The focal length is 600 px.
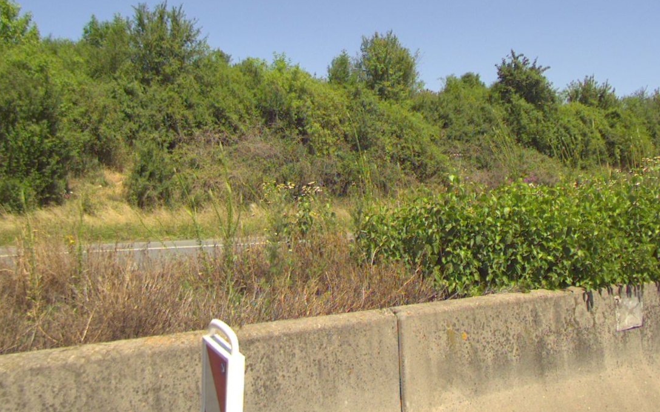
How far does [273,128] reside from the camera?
3022 cm

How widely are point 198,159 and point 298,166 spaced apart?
4.72 meters

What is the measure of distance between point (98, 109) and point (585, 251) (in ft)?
80.6

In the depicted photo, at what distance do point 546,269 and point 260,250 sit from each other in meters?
1.79

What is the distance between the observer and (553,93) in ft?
144

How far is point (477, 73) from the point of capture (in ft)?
169

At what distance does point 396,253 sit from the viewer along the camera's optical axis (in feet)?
14.4

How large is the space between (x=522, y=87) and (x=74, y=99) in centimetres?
3094

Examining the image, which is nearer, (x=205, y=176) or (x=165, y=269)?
(x=165, y=269)

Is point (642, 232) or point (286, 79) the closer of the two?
point (642, 232)

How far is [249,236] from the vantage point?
13.4ft

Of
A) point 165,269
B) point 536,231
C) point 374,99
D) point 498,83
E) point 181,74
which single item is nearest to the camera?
point 536,231

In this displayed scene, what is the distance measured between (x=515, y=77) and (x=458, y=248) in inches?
1665

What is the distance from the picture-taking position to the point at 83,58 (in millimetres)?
27714

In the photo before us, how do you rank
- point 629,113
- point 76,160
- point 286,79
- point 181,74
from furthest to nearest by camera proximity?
point 629,113 > point 286,79 > point 181,74 > point 76,160

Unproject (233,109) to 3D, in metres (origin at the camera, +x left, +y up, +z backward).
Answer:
(4.88, 4.68, -29.74)

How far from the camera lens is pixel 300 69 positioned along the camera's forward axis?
33.4 metres

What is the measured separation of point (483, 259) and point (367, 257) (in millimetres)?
749

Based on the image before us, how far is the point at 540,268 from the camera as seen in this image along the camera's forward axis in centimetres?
390

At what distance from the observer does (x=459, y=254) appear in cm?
382

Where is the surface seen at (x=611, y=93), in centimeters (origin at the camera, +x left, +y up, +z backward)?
(-2273, 887, -4958)

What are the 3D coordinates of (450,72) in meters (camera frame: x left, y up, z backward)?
(-8.35, 9.00, -41.89)

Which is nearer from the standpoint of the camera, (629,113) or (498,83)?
(498,83)
